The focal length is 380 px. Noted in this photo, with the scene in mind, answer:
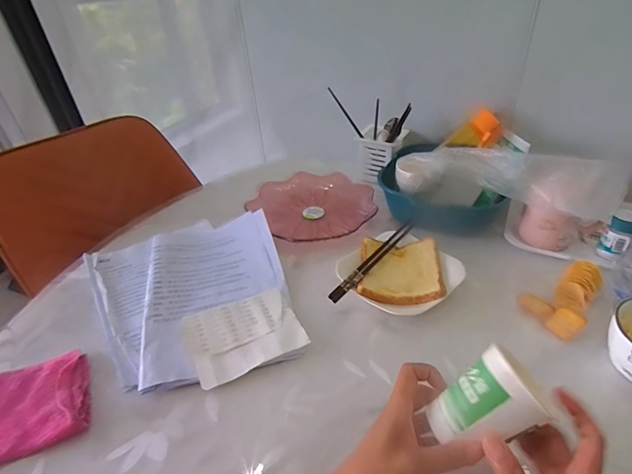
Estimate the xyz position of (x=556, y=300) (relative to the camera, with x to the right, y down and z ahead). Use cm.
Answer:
(33.0, 8.7, 49.3)

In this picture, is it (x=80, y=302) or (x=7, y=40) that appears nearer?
(x=80, y=302)

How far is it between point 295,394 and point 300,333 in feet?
0.25

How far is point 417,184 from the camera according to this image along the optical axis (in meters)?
0.62

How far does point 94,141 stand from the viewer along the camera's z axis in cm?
77.2

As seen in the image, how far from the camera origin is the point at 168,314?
1.732 feet

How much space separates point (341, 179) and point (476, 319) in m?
0.41

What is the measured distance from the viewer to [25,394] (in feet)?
1.45

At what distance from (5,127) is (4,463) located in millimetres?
1540

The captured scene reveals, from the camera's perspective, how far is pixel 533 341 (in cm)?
45.6

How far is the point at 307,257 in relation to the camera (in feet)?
2.06

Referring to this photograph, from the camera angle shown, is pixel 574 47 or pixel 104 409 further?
pixel 574 47

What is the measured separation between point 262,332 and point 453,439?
272 mm

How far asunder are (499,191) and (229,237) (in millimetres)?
439

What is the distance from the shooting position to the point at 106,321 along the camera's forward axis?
1.746ft

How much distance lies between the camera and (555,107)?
0.66m

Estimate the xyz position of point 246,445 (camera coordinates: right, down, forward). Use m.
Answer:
(-0.069, 0.212, 0.387)

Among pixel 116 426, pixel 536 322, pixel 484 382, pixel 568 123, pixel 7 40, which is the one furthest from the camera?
pixel 7 40

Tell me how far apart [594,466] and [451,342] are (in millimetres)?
213

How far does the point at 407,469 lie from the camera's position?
0.29 metres

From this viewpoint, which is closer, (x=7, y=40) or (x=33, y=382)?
(x=33, y=382)

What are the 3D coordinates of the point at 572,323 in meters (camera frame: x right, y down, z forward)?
(0.325, 0.110, 0.455)

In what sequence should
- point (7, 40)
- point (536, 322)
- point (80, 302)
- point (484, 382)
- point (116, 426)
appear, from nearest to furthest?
point (484, 382) < point (116, 426) < point (536, 322) < point (80, 302) < point (7, 40)
